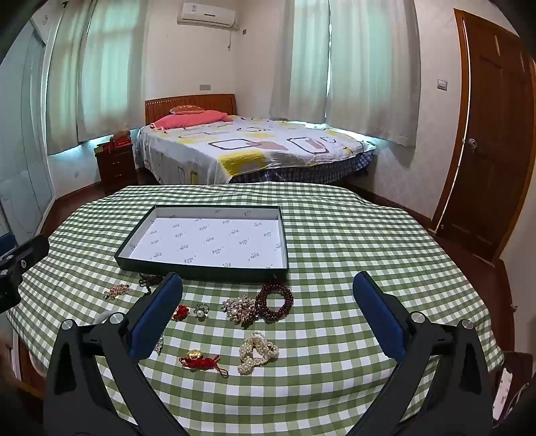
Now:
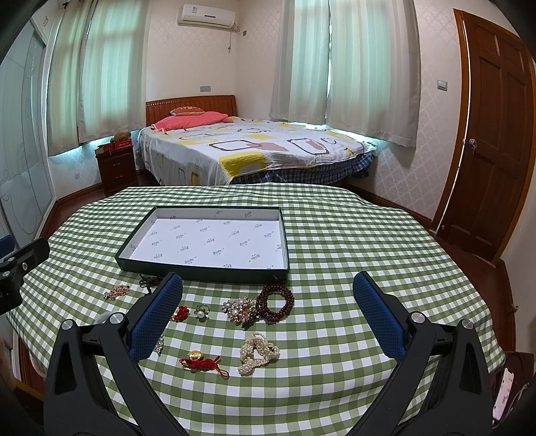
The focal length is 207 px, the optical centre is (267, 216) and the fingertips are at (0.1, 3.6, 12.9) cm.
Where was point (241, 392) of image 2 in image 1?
[240, 391]
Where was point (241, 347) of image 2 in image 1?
[240, 346]
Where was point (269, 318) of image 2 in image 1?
[269, 317]
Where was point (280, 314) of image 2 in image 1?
[279, 313]
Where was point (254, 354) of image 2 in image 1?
[253, 353]
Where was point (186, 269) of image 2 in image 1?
[186, 268]
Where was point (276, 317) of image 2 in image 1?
[275, 316]
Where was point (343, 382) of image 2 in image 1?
[342, 381]
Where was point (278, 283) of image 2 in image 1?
[277, 283]
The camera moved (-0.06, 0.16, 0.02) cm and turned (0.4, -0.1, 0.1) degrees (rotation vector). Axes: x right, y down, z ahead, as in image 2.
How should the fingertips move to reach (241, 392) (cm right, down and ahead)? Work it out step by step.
Match in image 1: (240, 391)
Lens distortion: too large to triangulate
Depth by eye: about 17.6 cm
Right of the camera: about -3.1 cm
Down from the camera: about 20.7 cm
Offset = (right, down, depth) - fingertips = (-3.1, 20.7, 17.6) - (0.1, 3.6, 12.9) = (-3.2, 17.1, 4.7) cm
Would closing now pinch that exact spot? no
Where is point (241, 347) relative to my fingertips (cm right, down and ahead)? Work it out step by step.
Match in image 1: (240, 346)
Lens distortion: too large to triangulate
Depth by eye: about 22.5 cm
Right of the camera: about -3.4 cm
Down from the camera: about 16.9 cm
Offset = (right, down, depth) - fingertips = (-3.4, 16.9, 22.5) - (0.1, 3.6, 12.9) = (-3.5, 13.3, 9.6) cm
Would closing now pinch that exact spot? no
